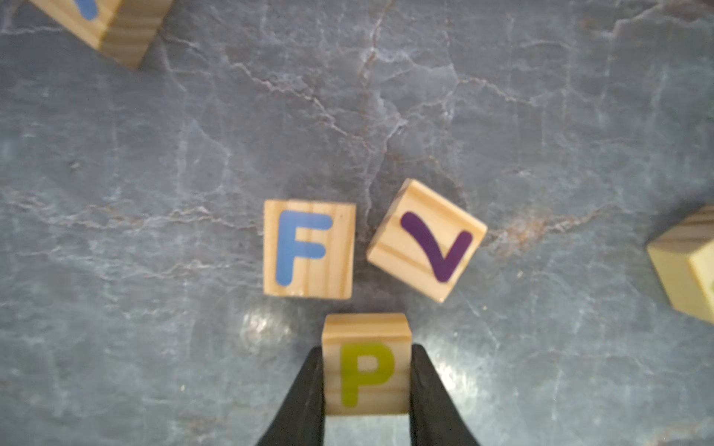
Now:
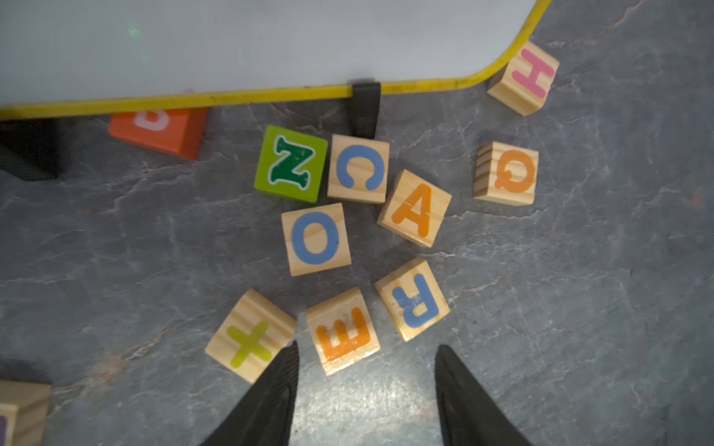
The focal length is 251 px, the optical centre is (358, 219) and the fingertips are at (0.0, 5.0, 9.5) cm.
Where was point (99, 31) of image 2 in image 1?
out of view
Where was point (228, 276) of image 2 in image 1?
[690, 177]
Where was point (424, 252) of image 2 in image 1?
out of view
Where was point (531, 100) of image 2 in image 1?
out of view
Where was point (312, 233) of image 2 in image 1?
out of view
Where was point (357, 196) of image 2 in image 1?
out of view
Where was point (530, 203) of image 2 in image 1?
out of view
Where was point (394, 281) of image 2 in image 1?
out of view
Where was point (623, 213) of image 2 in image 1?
out of view
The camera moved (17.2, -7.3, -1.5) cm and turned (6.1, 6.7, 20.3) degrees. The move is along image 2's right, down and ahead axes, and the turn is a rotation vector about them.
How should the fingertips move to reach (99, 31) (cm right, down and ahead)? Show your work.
Match in image 1: out of view, so can't triangulate
Depth by eye ≈ 8.6 cm
Right of the camera ≈ -9.0 cm
Down from the camera ≈ -6.1 cm
From the fingertips = (right, down, depth) - fingertips = (-9.0, -6.1, 8.6) - (0.0, 5.0, 9.5) = (-9.0, -11.1, -0.9) cm
Would closing now pinch that exact spot? no
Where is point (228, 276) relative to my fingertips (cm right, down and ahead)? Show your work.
Match in image 1: (690, 177)
Lens distortion: small
Without the rotation = (690, 177) rotated by (-6.1, -6.7, -20.3) degrees = (588, 117)
Parallax in x = 588 - 228 = 360 px
Pixels from centre = 588 - 358 = 230 px
Depth = (focal length * move right - pixels from centre * move ahead) / parallax = (251 * 17.2 - 230 * (-1.5)) / 360 = (4317.2 - (-345)) / 360 = 4662.2 / 360 = 13.0 cm
Right of the camera = (x - centre x) * depth / focal length = (228 - 358) * 13.0 / 251 = -6.7 cm
Down from the camera = (y - centre y) * depth / focal length = (276 - 219) * 13.0 / 251 = 3.0 cm
From the fingertips = (right, down, depth) - fingertips = (-6.7, 3.0, 13.0) - (0.0, 5.0, 9.5) = (-6.7, -2.0, 3.5) cm
Would closing now pinch that exact spot? no
